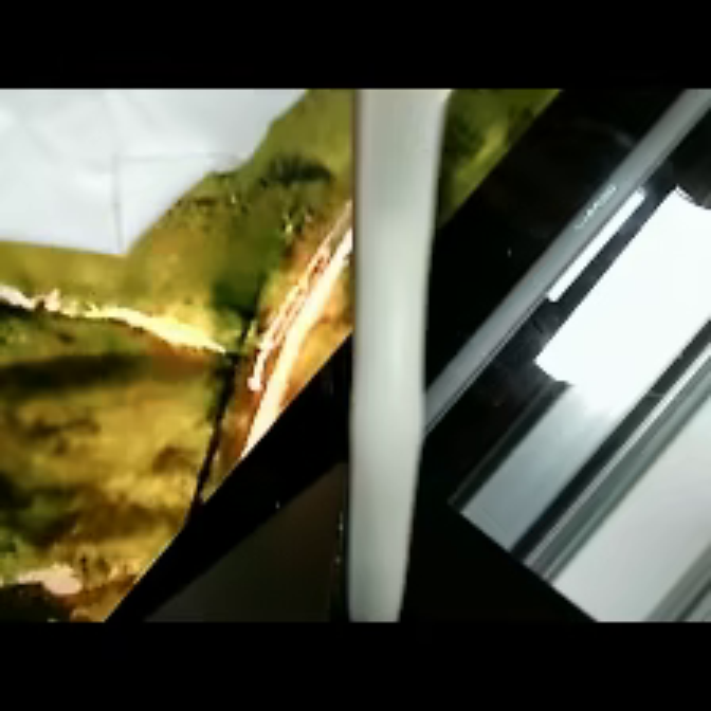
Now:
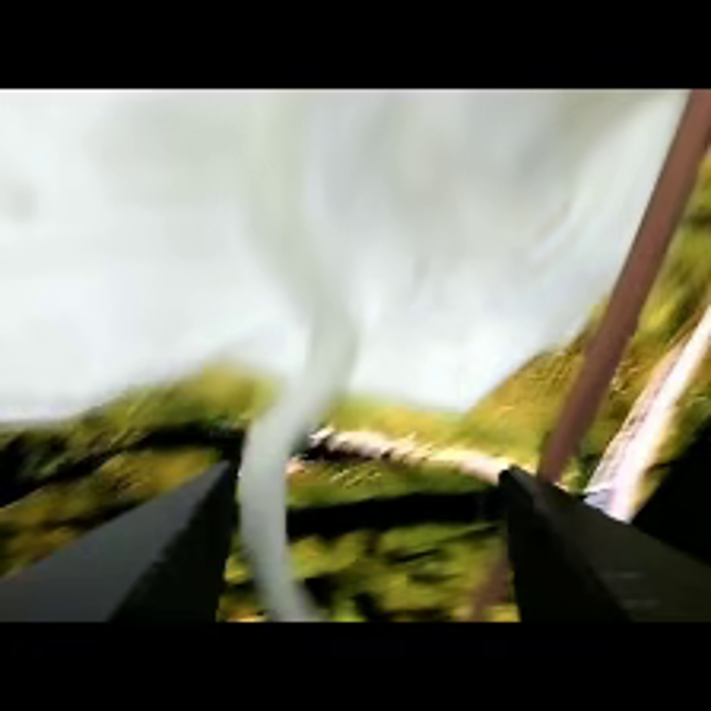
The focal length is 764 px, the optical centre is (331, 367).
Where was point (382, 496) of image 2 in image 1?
[23, 362]
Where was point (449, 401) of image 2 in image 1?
[101, 252]
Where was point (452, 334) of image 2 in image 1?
[105, 173]
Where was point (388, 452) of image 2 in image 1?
[30, 311]
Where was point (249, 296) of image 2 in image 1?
out of view
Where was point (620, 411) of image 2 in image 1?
[288, 264]
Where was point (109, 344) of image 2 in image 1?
out of view
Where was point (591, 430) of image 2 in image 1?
[258, 285]
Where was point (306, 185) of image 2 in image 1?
out of view
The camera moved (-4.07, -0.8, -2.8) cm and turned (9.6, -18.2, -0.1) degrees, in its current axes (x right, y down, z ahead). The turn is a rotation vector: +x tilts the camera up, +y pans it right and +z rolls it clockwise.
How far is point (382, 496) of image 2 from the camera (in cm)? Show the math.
Match in image 1: (23, 362)
Lens distortion: small
With the camera's turn undone = (23, 362) rotated by (-9.6, 18.2, 0.1) degrees = (279, 488)
Shift in x = 279 - 382 = -103 px
Pixels from centre = 279 - 331 = -52 px
Depth = (focal length · move right - pixels from centre · move ahead) / shift = (764 · (-4.07) - (-52) · (-2.8)) / (-103) = (-3109.48 - 145.6) / (-103) = -3255.08 / (-103) = 31.6 cm
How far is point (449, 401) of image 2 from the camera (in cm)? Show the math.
Match in image 1: (101, 252)
Lens distortion: small
With the camera's turn undone = (101, 252) rotated by (-9.6, 18.2, 0.1) degrees = (352, 384)
Shift in x = 352 - 449 = -97 px
Pixels from centre = 352 - 331 = 21 px
Depth = (focal length · move right - pixels from centre · move ahead) / shift = (764 · (-4.07) - 21 · (-2.8)) / (-97) = (-3109.48 - (-58.8)) / (-97) = -3050.68 / (-97) = 31.5 cm
